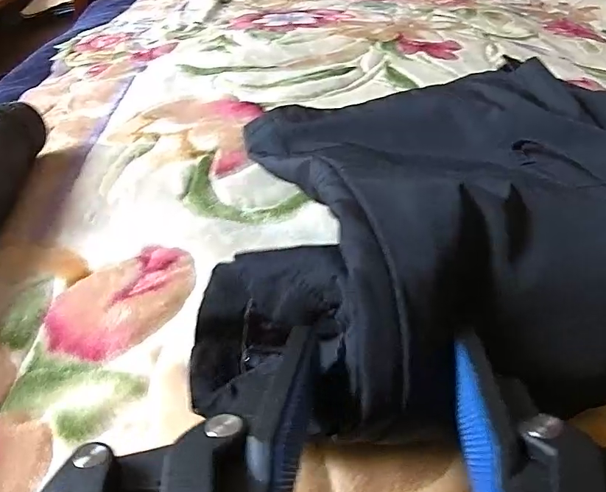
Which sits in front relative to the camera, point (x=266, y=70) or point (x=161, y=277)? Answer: point (x=161, y=277)
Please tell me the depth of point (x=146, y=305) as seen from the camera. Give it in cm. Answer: 20.5
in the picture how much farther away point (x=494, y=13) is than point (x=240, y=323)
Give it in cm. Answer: 61.0
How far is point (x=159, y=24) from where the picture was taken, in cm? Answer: 73.3
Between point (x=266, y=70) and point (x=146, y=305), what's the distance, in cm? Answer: 35.5
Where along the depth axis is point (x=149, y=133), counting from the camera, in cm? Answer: 36.6
